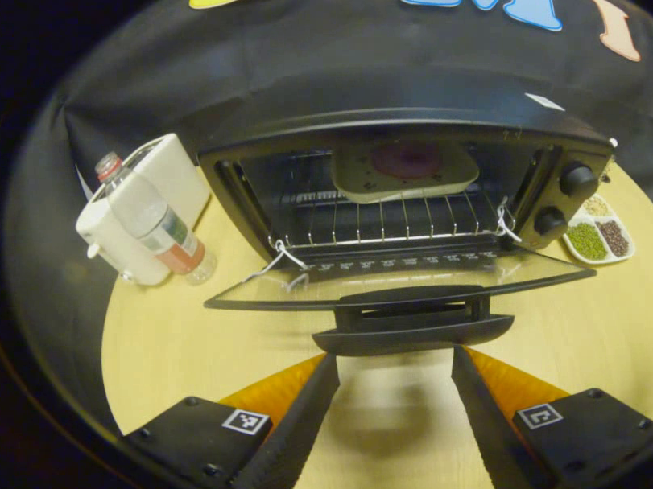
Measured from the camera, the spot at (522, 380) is 76 mm away.
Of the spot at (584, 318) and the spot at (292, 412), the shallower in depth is the spot at (292, 412).
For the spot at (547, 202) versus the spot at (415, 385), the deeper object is the spot at (415, 385).
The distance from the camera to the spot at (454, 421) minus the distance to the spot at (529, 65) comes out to -117 mm.
